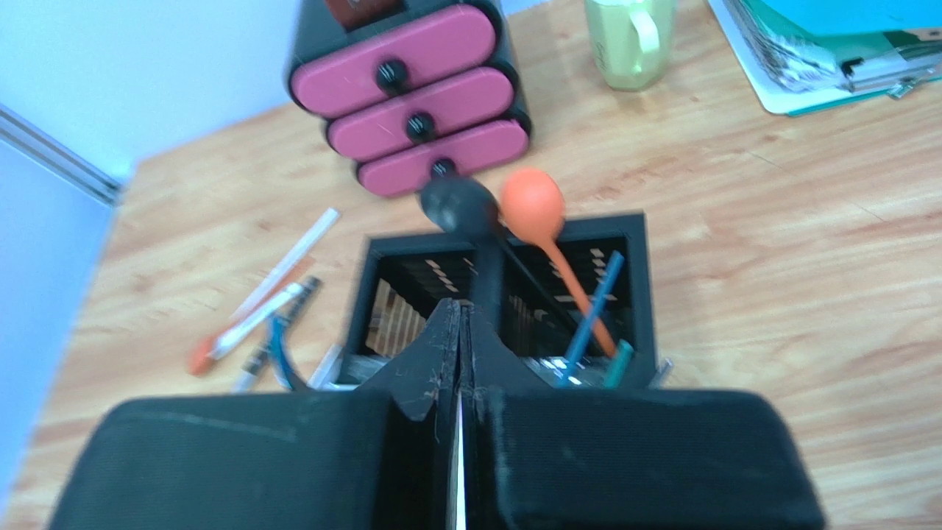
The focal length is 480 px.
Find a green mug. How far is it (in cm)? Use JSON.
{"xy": [629, 23], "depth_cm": 42.4}
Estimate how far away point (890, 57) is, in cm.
39.9
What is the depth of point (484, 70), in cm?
41.6
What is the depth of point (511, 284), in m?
0.31
